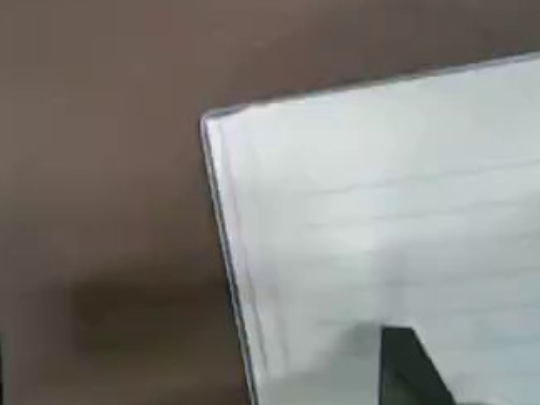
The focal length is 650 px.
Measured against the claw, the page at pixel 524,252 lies right.
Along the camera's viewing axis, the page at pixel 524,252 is 15 centimetres out.
